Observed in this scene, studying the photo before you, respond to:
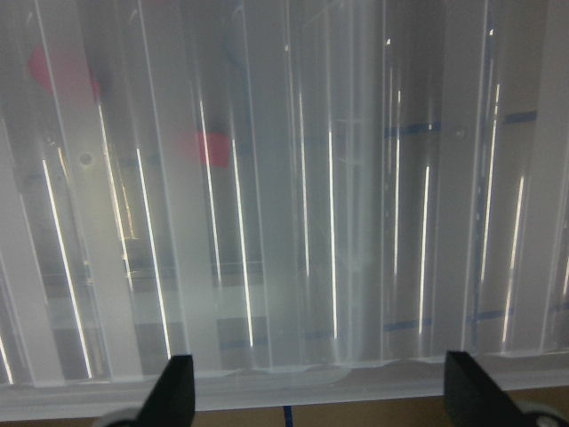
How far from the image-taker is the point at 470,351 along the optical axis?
1.091 feet

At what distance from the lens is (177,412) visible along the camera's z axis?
12.4cm

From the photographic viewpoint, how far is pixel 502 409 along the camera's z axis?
0.360 ft

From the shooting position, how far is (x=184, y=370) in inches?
5.24

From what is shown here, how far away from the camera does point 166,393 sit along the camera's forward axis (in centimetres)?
11.8

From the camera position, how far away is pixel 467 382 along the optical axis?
0.13 m

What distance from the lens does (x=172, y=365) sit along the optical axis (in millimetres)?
136
